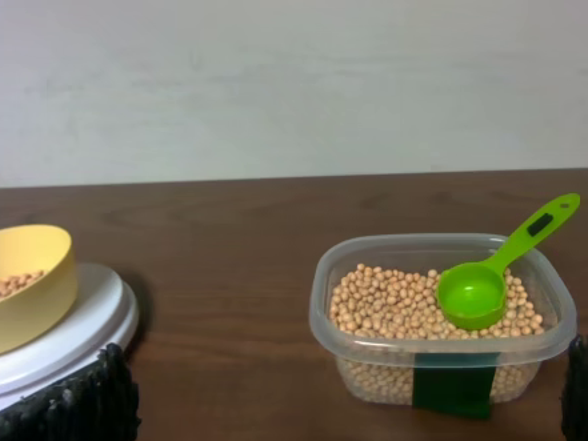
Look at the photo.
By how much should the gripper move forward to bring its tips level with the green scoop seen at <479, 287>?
7.0 inches.
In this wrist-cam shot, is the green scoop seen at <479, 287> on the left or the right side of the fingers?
Right.
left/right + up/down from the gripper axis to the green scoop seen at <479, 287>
3.6 inches to the right; 3.1 inches down.
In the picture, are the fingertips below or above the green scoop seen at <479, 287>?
Below.
